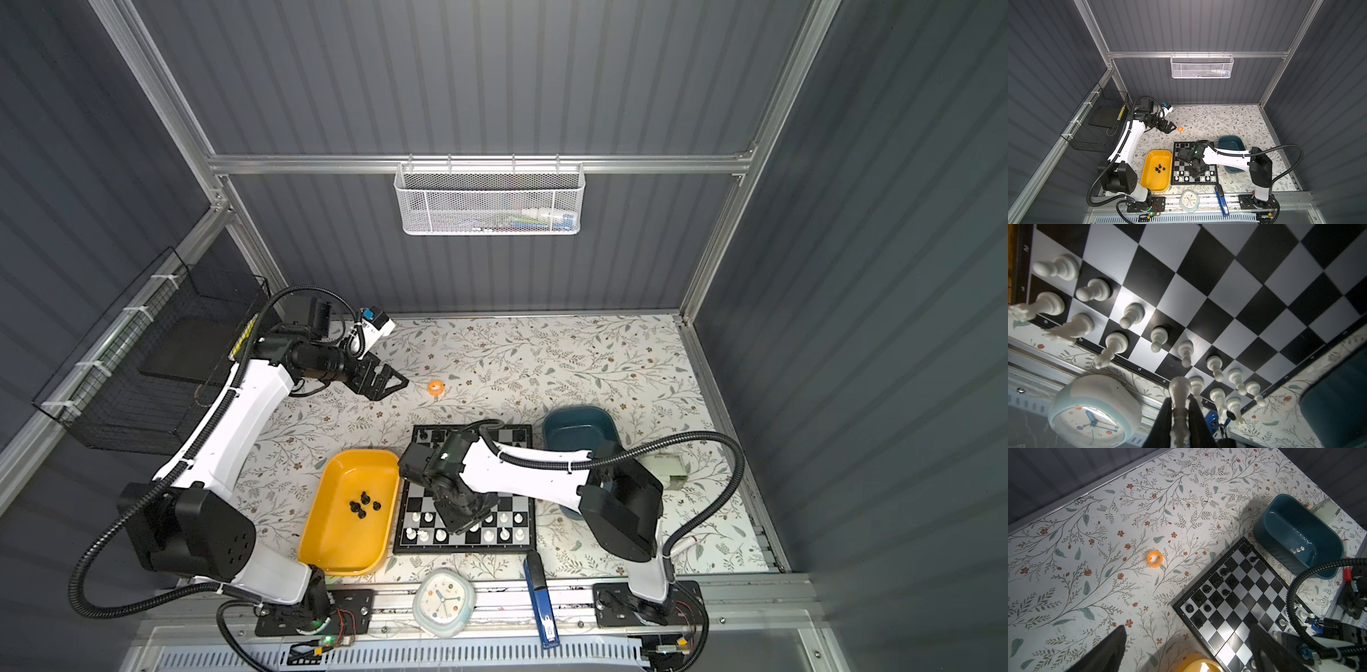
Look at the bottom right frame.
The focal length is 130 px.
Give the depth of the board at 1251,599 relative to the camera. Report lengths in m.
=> It's 0.333 m away.
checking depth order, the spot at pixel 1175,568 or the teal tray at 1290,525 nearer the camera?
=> The spot at pixel 1175,568 is the nearer one.
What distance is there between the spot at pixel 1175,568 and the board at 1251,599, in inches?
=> About 8.4 in apart.
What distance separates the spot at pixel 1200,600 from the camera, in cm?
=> It's roughly 28.6 cm from the lens.
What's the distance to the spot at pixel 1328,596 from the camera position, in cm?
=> Its depth is about 39.5 cm.
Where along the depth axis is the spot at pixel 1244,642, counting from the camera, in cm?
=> Close to 30.2 cm.
